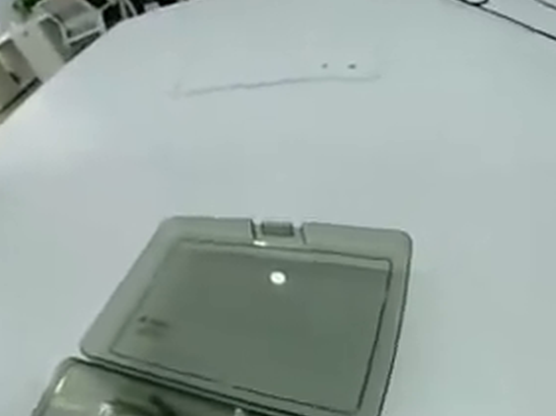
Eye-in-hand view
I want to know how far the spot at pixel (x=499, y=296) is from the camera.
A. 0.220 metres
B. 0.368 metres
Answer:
A
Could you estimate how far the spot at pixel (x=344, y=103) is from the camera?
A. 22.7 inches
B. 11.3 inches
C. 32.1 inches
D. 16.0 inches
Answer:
D
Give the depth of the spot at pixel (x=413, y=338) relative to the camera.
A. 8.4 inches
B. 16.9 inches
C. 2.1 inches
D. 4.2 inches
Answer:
A
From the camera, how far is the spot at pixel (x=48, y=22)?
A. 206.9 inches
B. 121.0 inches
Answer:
B
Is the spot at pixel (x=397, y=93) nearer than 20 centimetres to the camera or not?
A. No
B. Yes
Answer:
A
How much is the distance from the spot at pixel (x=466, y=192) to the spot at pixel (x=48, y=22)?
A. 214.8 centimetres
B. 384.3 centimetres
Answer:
B
